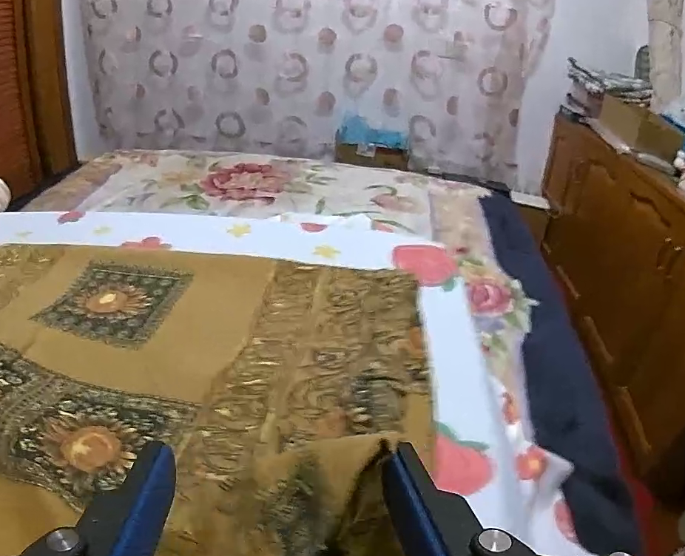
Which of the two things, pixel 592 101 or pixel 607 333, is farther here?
pixel 592 101

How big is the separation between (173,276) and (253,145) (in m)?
1.858

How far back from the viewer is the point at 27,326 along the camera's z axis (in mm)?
385

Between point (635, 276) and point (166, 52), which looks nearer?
point (635, 276)

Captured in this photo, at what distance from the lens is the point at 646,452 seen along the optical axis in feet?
3.579

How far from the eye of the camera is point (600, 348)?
4.874 feet

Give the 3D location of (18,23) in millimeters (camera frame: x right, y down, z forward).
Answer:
(-937, -832, 991)

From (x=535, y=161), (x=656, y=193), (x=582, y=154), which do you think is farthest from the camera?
(x=535, y=161)

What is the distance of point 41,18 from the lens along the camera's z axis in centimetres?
112.8

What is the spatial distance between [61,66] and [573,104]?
8.286ft

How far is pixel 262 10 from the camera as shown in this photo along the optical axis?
6.073 feet

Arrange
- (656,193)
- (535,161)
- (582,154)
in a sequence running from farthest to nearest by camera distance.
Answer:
(535,161) > (582,154) > (656,193)

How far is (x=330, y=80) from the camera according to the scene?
2.028 meters

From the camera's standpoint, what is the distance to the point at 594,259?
1617 millimetres

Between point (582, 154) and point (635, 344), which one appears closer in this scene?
point (635, 344)

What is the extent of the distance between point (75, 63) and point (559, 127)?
2453mm

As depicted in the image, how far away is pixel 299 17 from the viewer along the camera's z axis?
1868mm

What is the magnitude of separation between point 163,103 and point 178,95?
9.3cm

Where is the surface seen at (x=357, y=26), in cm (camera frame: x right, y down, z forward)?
(10.3, -114.7, 188.3)

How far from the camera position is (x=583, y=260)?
5.608ft

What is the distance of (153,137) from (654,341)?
2.360 metres

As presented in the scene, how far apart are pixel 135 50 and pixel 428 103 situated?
4.758 ft

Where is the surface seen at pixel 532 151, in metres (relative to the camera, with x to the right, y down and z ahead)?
(0.961, -0.644, 2.117)
